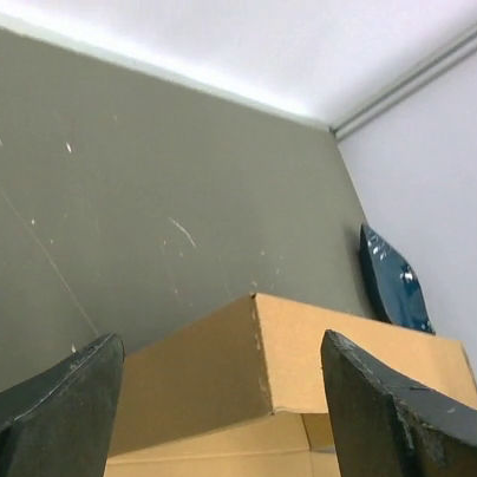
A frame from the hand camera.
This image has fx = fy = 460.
forward gap from the jaw tips along the approach axis to the box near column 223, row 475: 2 in.
